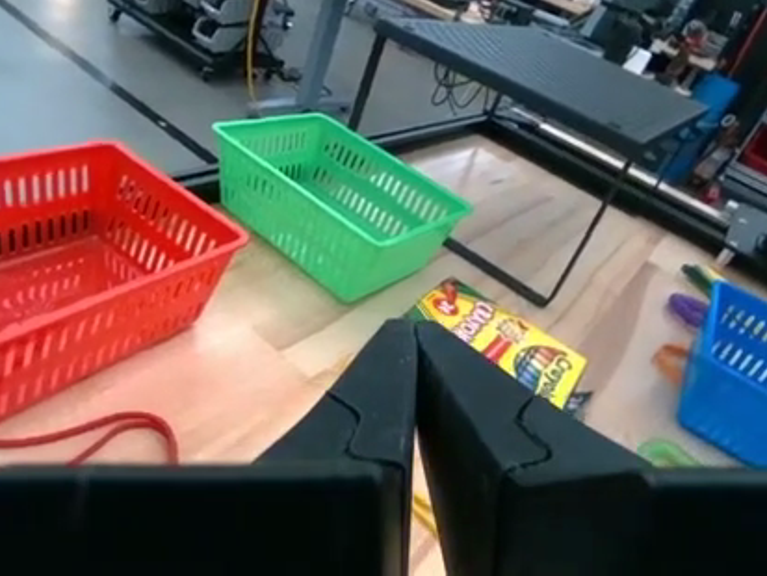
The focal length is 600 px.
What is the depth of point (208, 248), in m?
0.31
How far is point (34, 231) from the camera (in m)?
0.32
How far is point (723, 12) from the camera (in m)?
3.84
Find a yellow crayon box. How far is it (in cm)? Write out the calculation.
Location: (543, 363)
Edge pixels: (427, 294), (575, 384)
Span in pixels = √((575 - 427)² + (384 - 294)²) = 173 px
True span ≈ 9.6 cm
Distance = focal length · true span / span in pixels = 600 · 9.6 / 173 = 33.3 cm
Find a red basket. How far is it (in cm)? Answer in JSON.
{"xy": [13, 268], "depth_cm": 30.6}
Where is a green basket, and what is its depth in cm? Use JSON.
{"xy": [364, 203], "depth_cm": 45.7}
